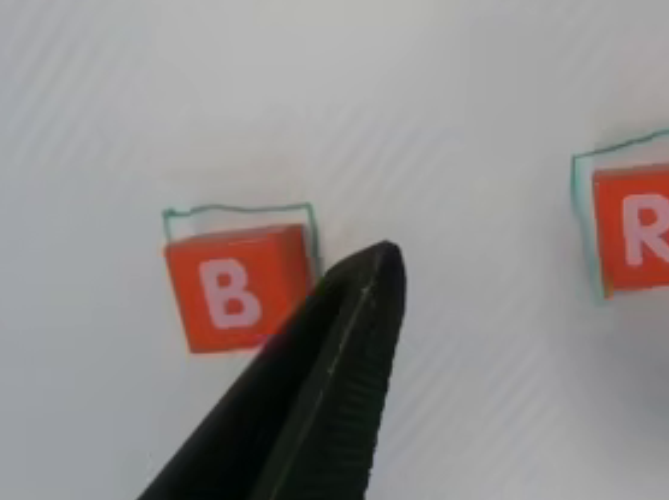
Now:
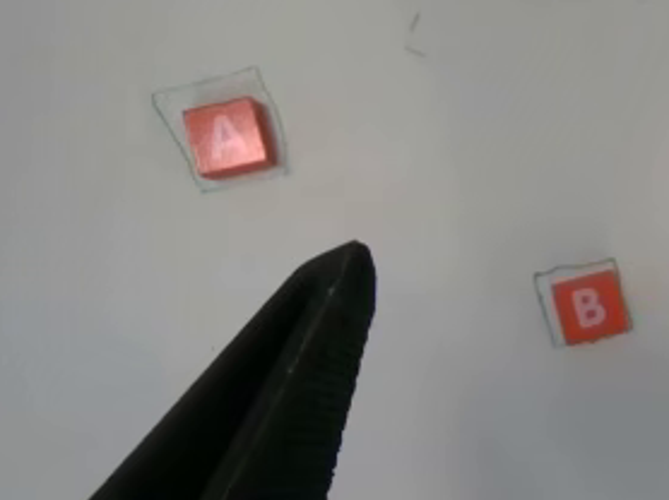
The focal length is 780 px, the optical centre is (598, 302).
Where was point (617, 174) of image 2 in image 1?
[321, 45]
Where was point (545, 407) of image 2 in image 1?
[181, 435]
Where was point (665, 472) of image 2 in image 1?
out of view
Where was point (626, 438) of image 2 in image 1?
out of view
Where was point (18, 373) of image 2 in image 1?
out of view
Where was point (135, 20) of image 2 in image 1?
out of view
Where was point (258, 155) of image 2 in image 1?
out of view
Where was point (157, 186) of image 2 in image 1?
out of view
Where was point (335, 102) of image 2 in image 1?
out of view
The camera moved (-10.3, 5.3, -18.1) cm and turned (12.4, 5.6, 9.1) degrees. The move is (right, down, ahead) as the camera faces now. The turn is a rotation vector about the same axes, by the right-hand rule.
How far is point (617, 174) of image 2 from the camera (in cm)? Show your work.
Match in image 1: (321, 45)
Lens distortion: small
With the camera's turn undone = (321, 45) rotated by (-12.4, -5.6, -9.1) degrees = (221, 267)
Disparity in x = 221 - 617 = -396 px
Pixels from centre = 221 - 598 = -377 px
Depth = (focal length * move right - pixels from centre * move ahead) / disparity = (780 * (-10.3) - (-377) * (-18.1)) / (-396) = (-8034 - 6823.7) / (-396) = -14857.7 / (-396) = 37.5 cm
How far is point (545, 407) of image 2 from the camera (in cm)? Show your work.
Match in image 1: (181, 435)
Lens distortion: small
With the camera's turn undone = (181, 435) rotated by (-12.4, -5.6, -9.1) degrees = (85, 715)
Disparity in x = 85 - 545 = -460 px
Pixels from centre = 85 - 598 = -513 px
Depth = (focal length * move right - pixels from centre * move ahead) / disparity = (780 * (-10.3) - (-513) * (-18.1)) / (-460) = (-8034 - 9285.3) / (-460) = -17319.3 / (-460) = 37.7 cm
